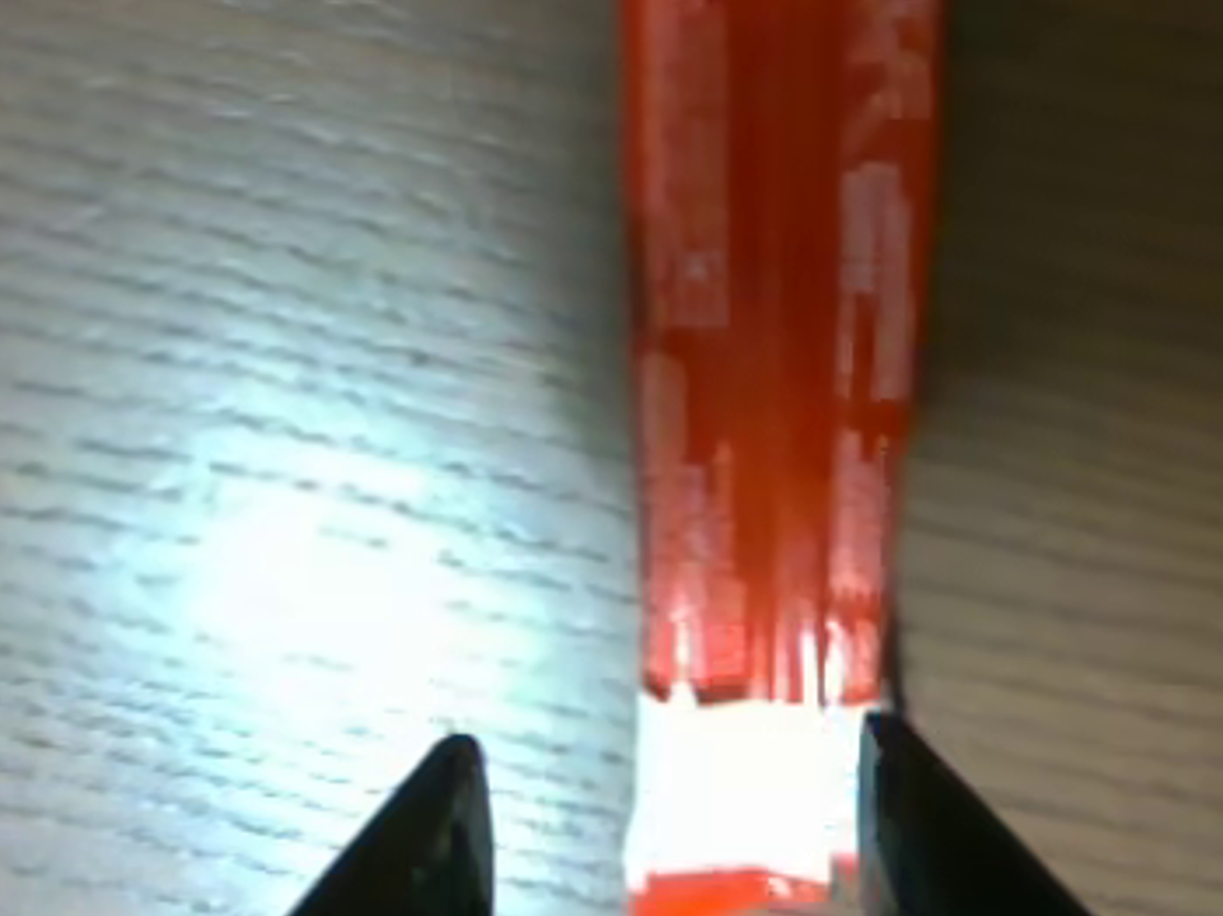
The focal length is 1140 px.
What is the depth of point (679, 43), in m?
0.101
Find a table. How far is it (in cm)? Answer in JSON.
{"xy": [169, 484], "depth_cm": 12.5}
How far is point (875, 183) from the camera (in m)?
0.107
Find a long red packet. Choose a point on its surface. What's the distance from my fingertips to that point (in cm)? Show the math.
Where the fingertips would meet: pixel (644, 824), depth ~ 9.5 cm
Long red packet: pixel (763, 305), depth ~ 10.9 cm
Forward = object depth - fingertip depth = 10.9 - 9.5 = 1.4 cm
Right of the fingertips ~ 1.1 cm
Down from the fingertips ~ -4.5 cm
Distance = sqrt(forward**2 + right**2 + down**2) = sqrt(1.4**2 + 1.1**2 + (-4.5)**2) = 4.8 cm
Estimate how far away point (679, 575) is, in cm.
11.4
